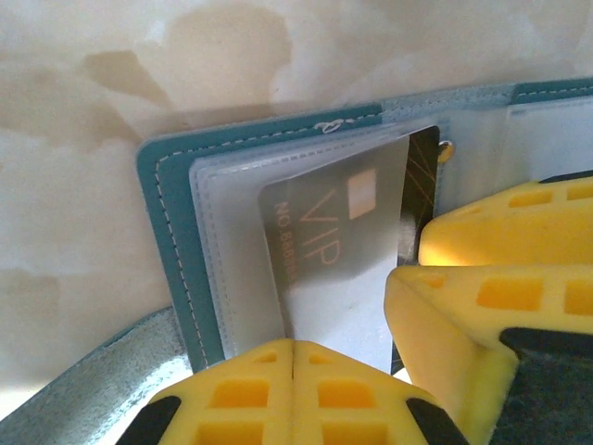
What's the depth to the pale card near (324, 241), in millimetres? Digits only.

88

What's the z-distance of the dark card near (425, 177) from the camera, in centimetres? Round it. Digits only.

10

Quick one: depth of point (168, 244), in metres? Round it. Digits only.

0.08

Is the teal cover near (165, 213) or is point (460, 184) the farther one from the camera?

point (460, 184)

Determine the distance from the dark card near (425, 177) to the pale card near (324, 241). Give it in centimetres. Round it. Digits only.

4

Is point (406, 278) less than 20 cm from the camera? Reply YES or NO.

YES.

